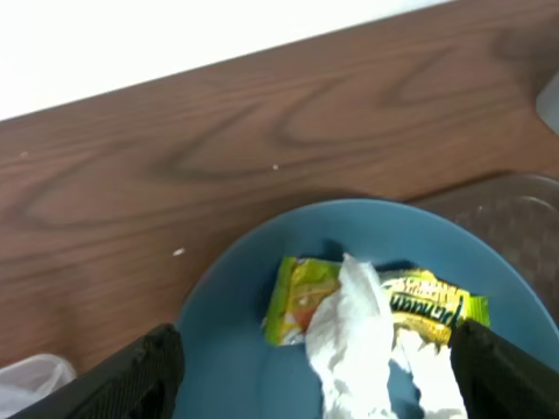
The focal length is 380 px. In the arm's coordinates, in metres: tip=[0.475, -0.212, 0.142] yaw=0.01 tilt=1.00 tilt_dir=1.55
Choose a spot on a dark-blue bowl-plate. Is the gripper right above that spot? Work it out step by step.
Dark-blue bowl-plate: pixel (250, 380)
Going straight down, the gripper lands at: (301, 394)
Gap right in the picture: about -0.028 m
Gap up in the picture: about 0.006 m
Picture right, in the arm's axes = (cos(yaw), sin(yaw)) = (cos(0.01), sin(0.01)) = (1.000, 0.010)
Picture up, in the arm's axes = (-sin(yaw), cos(yaw)) = (-0.010, 1.000)
Move = gap right * picture right + gap up * picture up = -0.028 * (1.000, 0.010) + 0.006 * (-0.010, 1.000) = (-0.028, 0.006) m
Target = tip + move = (0.475, -0.212) + (-0.028, 0.006) = (0.447, -0.206) m
Length of the move = sqrt((-0.028)^2 + 0.006^2) = 0.029 m
Lined up (within 0.02 m)? 0.029 >= 0.02, so no
